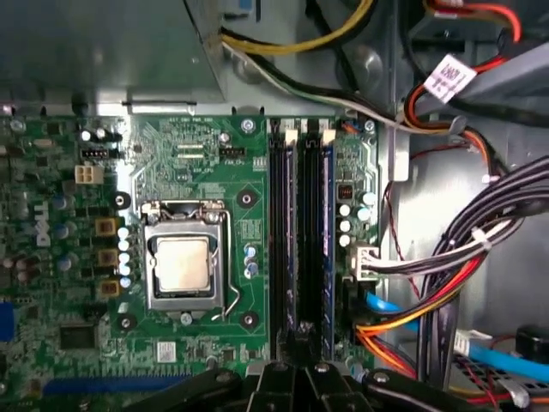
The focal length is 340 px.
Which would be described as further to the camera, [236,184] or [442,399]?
[236,184]

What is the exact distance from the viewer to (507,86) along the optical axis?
121 mm

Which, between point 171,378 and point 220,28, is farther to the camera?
point 171,378

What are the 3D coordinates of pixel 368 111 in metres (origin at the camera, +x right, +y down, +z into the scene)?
(0.055, -0.057, 0.194)

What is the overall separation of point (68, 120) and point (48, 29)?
10.3 cm

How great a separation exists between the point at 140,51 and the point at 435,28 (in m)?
0.163

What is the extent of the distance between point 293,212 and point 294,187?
0.049ft

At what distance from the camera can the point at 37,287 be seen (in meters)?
0.203

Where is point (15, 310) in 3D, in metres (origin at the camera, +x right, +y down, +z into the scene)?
(-0.156, 0.060, 0.203)

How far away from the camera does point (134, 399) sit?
0.192 metres

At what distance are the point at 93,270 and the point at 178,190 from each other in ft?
0.232

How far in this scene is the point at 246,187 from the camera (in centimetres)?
20.4

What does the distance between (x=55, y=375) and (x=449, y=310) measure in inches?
9.07

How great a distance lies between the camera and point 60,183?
0.199 m

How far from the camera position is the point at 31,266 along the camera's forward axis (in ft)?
0.647

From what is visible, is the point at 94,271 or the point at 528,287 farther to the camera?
the point at 528,287

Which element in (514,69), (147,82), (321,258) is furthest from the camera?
(321,258)

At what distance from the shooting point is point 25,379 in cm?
20.7

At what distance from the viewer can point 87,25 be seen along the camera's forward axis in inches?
3.99

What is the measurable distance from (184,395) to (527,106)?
171 mm

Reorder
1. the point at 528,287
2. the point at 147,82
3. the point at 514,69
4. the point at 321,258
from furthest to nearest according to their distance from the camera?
the point at 528,287 > the point at 321,258 > the point at 147,82 > the point at 514,69

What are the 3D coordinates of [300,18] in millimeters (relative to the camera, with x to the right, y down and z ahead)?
(17, -118, 208)

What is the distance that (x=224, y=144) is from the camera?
201mm
